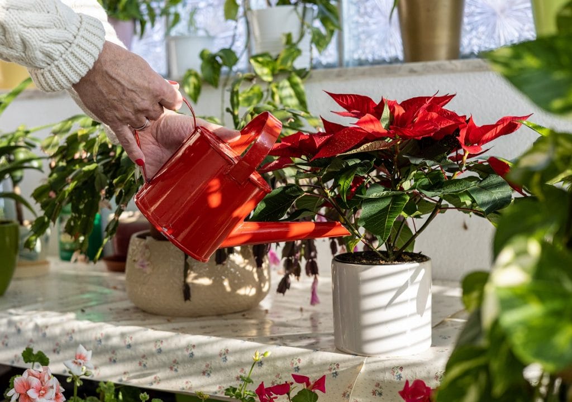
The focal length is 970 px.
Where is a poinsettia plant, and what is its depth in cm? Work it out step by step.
Pixel: (390, 170)
Endpoints: (256, 209), (505, 161)
Apparent span = √((505 - 256)² + (209 - 161)²) = 254 px
Actual span ≈ 32.9 cm
Distance from the camera = focal length × actual span / apparent span = 970 × 32.9 / 254 = 125.6 cm
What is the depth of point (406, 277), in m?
1.313
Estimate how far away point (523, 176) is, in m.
0.756
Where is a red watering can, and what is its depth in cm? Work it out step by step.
Pixel: (220, 193)
Endpoints: (139, 190), (347, 231)
Apparent span = √((347 - 139)² + (231 - 190)²) = 212 px
Actual span ≈ 27.3 cm
Distance from the camera = focal length × actual span / apparent span = 970 × 27.3 / 212 = 124.9 cm
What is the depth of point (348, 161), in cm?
123.8
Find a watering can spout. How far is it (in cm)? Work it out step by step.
Pixel: (281, 233)
Endpoints: (227, 236), (344, 228)
Apparent span = √((344 - 227)² + (236 - 228)²) = 117 px
Actual span ≈ 15.4 cm
Distance from the camera = focal length × actual span / apparent span = 970 × 15.4 / 117 = 127.7 cm
